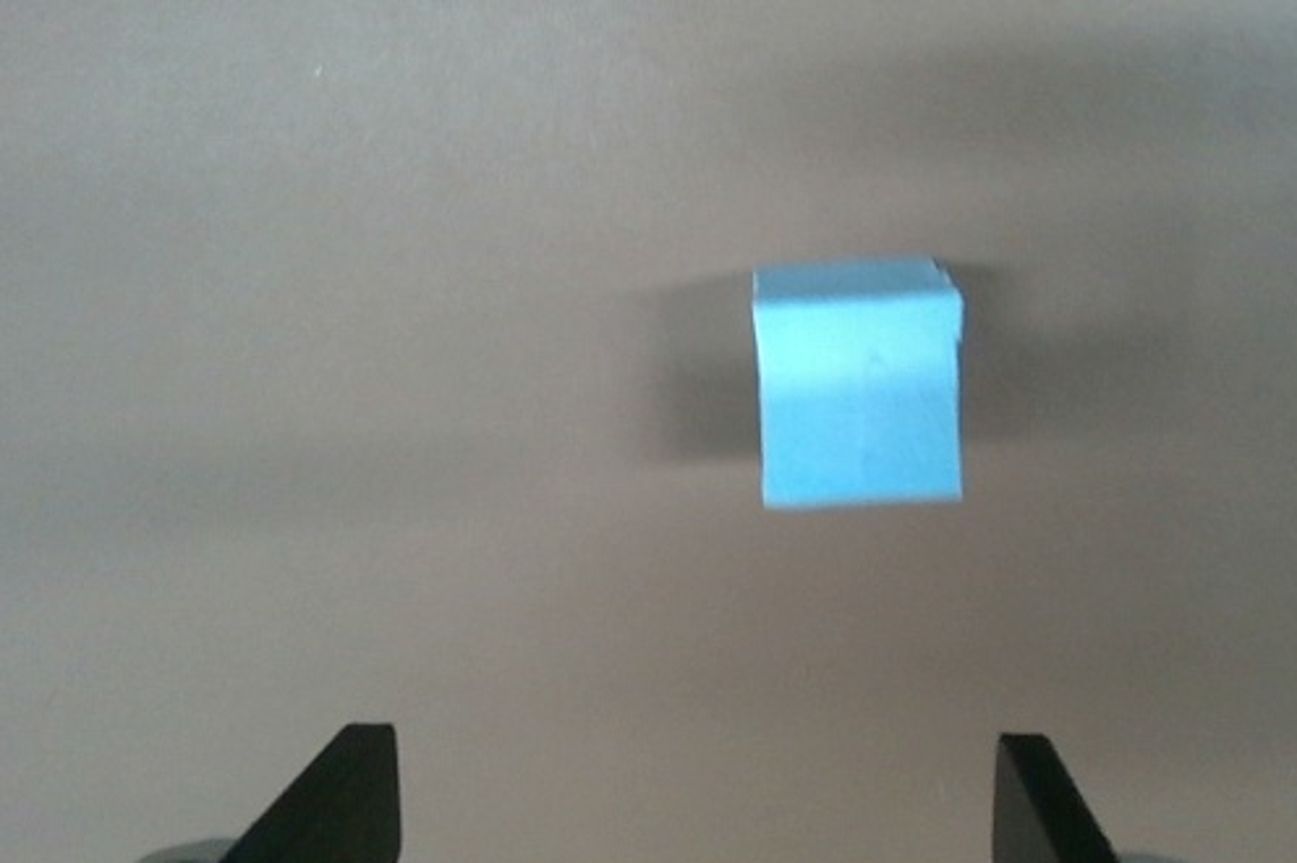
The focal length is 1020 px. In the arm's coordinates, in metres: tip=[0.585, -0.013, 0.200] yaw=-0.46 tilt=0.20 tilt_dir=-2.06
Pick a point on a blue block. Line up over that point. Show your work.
Blue block: pixel (861, 424)
Going straight down, the gripper lands at: (733, 427)
Offset right in the image ≈ 0.039 m
Offset up in the image ≈ 0.018 m
Image right, in the arm's axes = (cos(yaw), sin(yaw)) = (cos(-0.46), sin(-0.46)) = (0.896, -0.444)
Image up, in the arm's axes = (-sin(yaw), cos(yaw)) = (0.444, 0.896)
Move = offset right × image right + offset up × image up = 0.039 × (0.896, -0.444) + 0.018 × (0.444, 0.896) = (0.043, -0.001) m
Target = tip + move = (0.585, -0.013) + (0.043, -0.001) = (0.628, -0.014) m
Distance to move = √(0.043² + (-0.001)²) = 0.043 m
Lined up already (within 0.02 m)? 0.043 ≥ 0.02, so no
